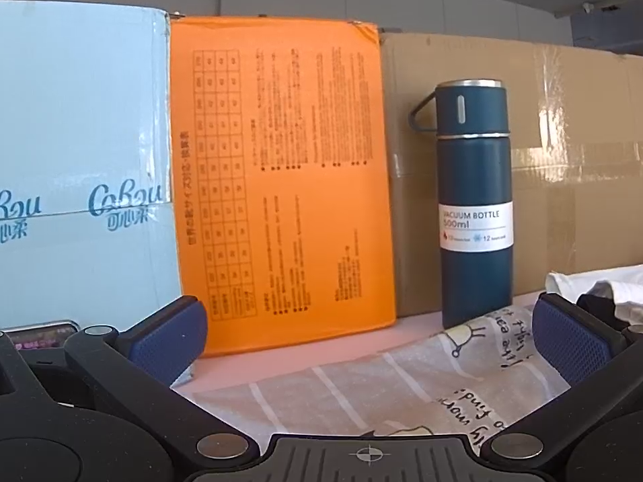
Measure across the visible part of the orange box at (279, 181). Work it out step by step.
True size ≈ 28.2 cm
Endpoints: (270, 19), (290, 344)
Size in pixels = √((290 − 270)² + (344 − 19)²) = 326 px
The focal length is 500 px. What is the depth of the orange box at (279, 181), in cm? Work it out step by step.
Depth = focal length × true size ÷ size in pixels = 500 × 28.2 ÷ 326 = 43.3 cm
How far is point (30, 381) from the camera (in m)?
0.067
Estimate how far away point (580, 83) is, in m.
0.550
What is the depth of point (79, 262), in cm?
28.0
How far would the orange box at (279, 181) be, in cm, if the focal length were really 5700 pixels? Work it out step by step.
Depth = focal length × true size ÷ size in pixels = 5700 × 28.2 ÷ 326 = 493.1 cm
